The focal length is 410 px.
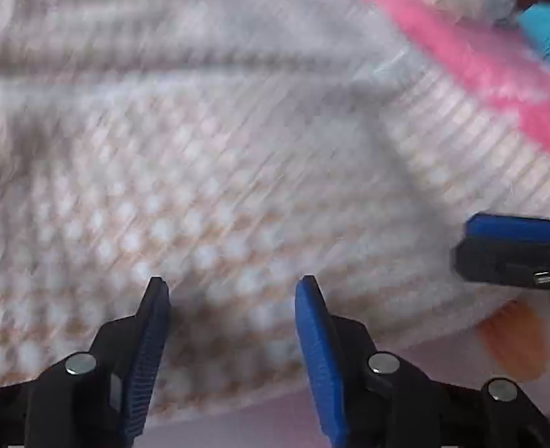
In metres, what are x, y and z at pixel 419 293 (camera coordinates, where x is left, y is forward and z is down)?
(-0.062, 0.166, 0.030)

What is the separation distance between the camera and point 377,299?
0.16 metres

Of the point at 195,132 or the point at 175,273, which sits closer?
the point at 175,273

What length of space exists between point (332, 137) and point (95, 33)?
0.16 metres

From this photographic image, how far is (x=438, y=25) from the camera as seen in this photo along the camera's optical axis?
0.47m

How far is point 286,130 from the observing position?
0.645 ft

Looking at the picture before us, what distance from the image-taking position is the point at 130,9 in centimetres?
25.3

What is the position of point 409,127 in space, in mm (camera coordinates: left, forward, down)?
(-92, 260, -63)

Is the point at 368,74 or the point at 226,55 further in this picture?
the point at 368,74

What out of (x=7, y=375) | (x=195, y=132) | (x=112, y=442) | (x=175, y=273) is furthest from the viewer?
(x=195, y=132)

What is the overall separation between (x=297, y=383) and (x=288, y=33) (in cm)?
25.8

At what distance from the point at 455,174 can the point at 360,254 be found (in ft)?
0.39

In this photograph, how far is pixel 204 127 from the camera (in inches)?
7.27

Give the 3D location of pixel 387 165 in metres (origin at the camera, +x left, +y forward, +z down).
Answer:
(-0.061, 0.213, -0.030)

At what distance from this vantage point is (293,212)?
0.17 metres

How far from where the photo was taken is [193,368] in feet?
0.40

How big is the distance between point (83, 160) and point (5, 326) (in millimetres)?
83

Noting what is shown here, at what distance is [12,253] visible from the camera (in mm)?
122

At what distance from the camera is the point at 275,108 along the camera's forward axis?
0.20 meters

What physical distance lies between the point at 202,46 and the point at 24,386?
0.721 ft

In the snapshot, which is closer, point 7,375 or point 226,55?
point 7,375

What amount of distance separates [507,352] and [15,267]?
239 mm

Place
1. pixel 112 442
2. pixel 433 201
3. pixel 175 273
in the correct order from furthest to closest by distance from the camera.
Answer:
pixel 433 201, pixel 175 273, pixel 112 442
